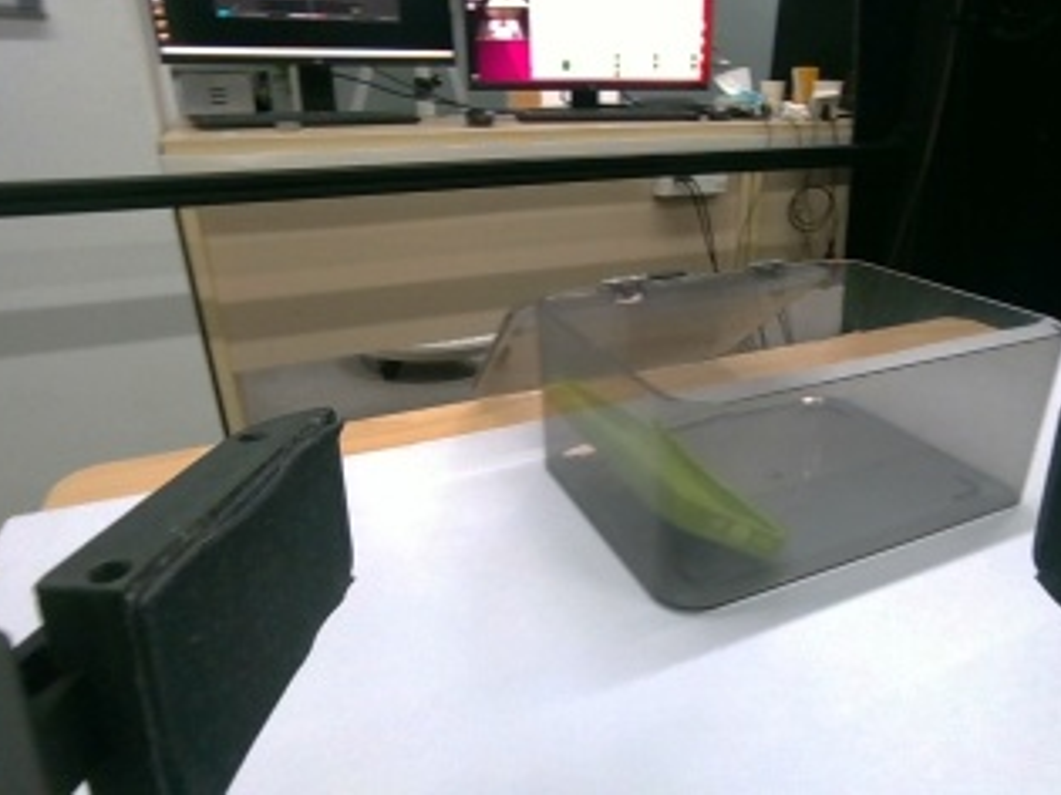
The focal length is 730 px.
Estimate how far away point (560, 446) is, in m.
0.392
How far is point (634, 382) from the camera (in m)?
0.290
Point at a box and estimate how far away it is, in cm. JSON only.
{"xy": [796, 405], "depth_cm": 28.7}
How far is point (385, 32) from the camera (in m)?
1.665
